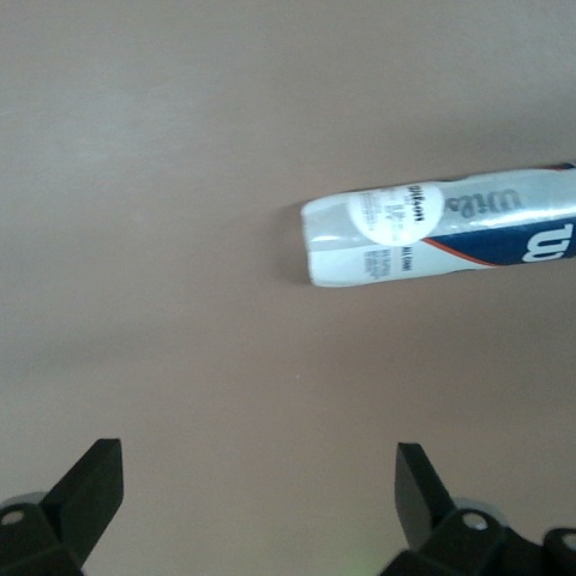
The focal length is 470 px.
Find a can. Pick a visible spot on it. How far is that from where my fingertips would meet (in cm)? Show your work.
Where the fingertips would meet: pixel (260, 469), depth: about 16.4 cm
Can: pixel (527, 215), depth: about 33.3 cm
Forward = object depth - fingertip depth = 33.3 - 16.4 = 16.9 cm
Right of the fingertips: about 18.2 cm
Down from the fingertips: about -11.8 cm
Straight-line distance = sqrt(forward^2 + right^2 + down^2) = sqrt(16.9^2 + 18.2^2 + (-11.8)^2) = 27.5 cm
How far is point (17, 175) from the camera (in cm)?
40.6
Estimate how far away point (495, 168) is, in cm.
39.1
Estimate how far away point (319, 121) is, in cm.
38.3
